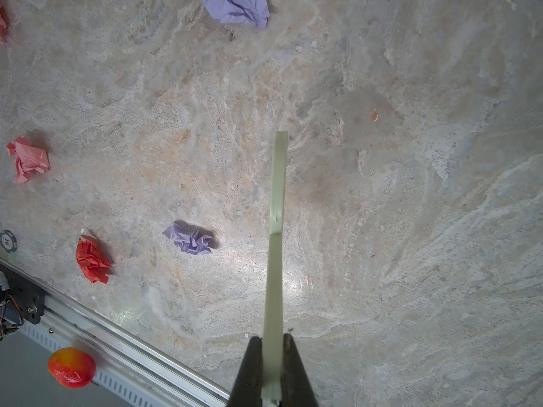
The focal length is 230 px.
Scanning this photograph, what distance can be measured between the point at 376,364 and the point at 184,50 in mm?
429

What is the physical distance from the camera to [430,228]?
0.245 metres

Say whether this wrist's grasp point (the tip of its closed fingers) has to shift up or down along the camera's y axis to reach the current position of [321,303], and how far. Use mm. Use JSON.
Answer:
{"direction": "down", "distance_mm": 62}

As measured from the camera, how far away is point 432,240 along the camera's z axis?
9.69 inches

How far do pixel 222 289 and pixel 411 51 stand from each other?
33.1 cm

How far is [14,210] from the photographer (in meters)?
0.389

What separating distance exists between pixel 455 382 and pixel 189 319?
0.347 m

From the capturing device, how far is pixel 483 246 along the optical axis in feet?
0.776

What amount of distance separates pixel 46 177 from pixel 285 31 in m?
0.413

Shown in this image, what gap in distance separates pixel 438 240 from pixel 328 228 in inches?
4.45

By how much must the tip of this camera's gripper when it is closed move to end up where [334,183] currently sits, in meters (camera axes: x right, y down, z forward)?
(0.074, -0.077, 0.172)

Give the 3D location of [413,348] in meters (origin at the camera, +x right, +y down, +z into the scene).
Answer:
(0.167, 0.161, 0.264)

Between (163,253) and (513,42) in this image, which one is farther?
(163,253)

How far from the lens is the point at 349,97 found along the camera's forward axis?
9.79 inches

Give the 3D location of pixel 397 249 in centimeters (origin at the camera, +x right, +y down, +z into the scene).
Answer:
(14.0, 4.9, 25.5)

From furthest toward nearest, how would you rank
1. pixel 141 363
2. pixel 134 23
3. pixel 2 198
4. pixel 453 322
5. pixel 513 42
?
pixel 2 198 > pixel 141 363 > pixel 134 23 > pixel 453 322 > pixel 513 42

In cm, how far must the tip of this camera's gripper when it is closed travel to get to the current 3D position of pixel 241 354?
27.7

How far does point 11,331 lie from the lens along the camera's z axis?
0.421 metres

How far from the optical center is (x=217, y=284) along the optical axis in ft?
1.031

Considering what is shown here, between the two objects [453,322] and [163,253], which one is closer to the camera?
[453,322]

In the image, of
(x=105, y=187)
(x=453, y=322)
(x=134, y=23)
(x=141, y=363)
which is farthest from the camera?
(x=141, y=363)

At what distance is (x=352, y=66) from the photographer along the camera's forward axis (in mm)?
245

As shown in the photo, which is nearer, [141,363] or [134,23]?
[134,23]

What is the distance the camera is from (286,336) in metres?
0.088

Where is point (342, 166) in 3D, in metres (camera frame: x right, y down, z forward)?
(0.077, -0.037, 0.258)

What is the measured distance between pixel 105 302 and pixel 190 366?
0.177 meters

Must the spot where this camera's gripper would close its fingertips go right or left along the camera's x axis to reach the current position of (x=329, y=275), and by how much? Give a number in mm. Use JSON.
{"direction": "right", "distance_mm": 74}
